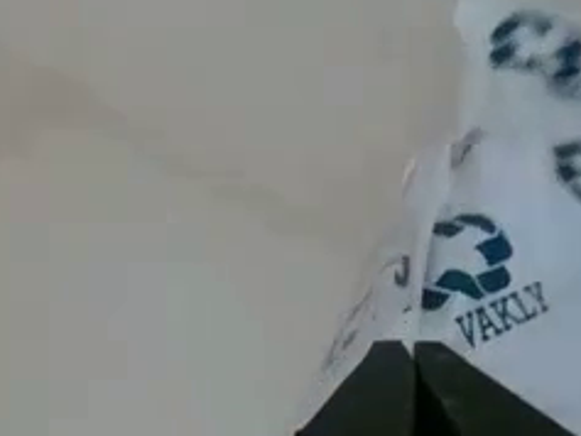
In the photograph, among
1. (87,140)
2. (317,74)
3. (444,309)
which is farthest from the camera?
(87,140)

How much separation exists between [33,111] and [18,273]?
0.249 ft

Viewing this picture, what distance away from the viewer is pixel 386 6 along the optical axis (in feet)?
0.76

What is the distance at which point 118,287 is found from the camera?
340mm

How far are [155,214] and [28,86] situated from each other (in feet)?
0.26

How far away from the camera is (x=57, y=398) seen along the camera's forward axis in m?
0.32

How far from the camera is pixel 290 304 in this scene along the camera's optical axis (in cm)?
33.4

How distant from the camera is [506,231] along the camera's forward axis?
0.426 feet

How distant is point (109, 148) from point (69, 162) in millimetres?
19

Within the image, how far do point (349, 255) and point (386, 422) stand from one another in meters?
0.26

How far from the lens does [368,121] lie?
0.28m

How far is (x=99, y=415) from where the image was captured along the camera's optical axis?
0.32 m

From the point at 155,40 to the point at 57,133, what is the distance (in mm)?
93

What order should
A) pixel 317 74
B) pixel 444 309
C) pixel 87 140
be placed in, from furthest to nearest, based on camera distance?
pixel 87 140
pixel 317 74
pixel 444 309

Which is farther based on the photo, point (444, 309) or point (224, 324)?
point (224, 324)

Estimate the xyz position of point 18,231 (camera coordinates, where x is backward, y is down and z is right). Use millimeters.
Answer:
(-354, 6, -119)

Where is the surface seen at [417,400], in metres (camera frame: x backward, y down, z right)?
(-0.086, 0.020, 0.014)

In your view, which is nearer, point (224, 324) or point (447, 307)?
point (447, 307)

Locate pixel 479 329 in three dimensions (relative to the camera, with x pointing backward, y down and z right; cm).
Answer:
(-11.9, 1.7, 2.9)

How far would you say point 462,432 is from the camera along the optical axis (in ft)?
0.25

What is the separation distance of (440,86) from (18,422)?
0.679ft

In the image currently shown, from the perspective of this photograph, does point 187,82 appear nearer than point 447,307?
No

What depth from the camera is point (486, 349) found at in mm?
117
